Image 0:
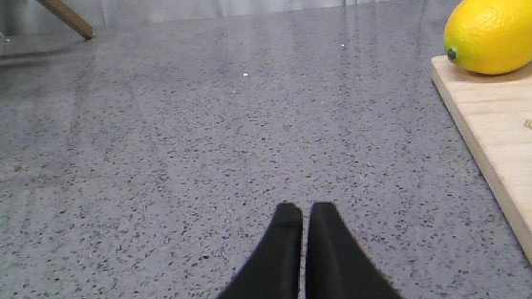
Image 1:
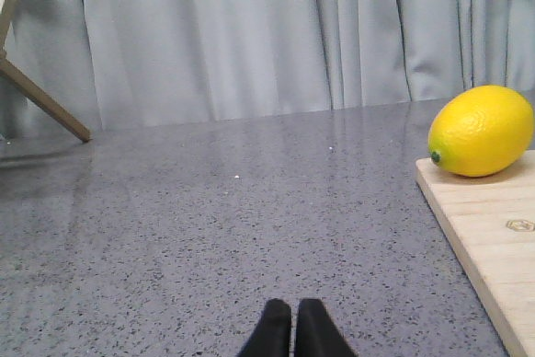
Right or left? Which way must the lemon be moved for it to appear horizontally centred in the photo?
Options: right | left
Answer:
left
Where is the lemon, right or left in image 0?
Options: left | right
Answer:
right
